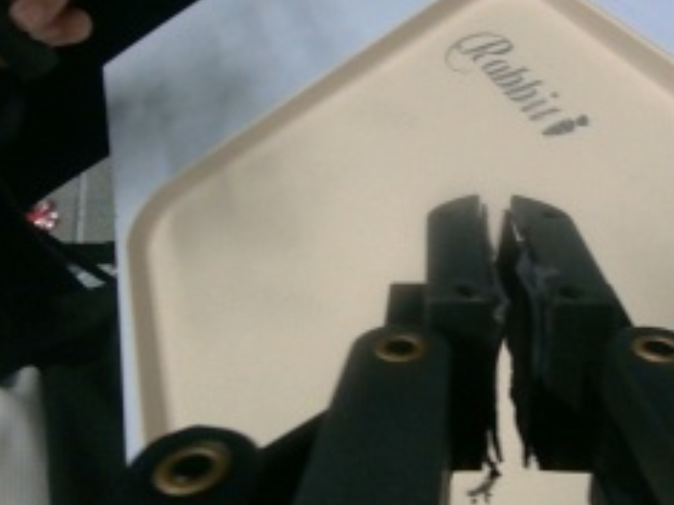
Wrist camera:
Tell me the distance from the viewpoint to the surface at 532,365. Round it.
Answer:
Close to 8cm.
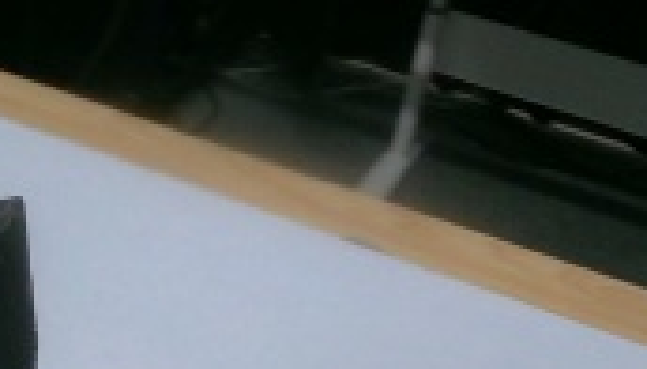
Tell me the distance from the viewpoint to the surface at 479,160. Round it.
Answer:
Close to 204cm.
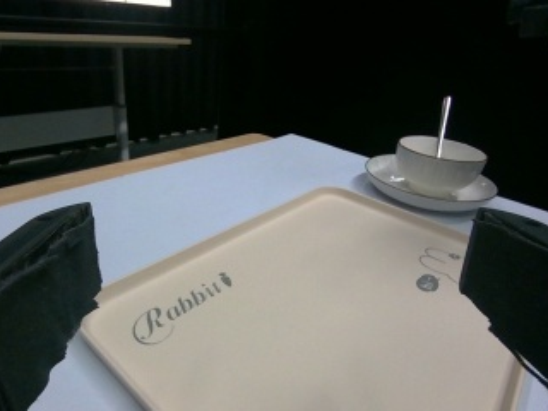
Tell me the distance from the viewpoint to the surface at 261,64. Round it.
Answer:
Close to 139cm.
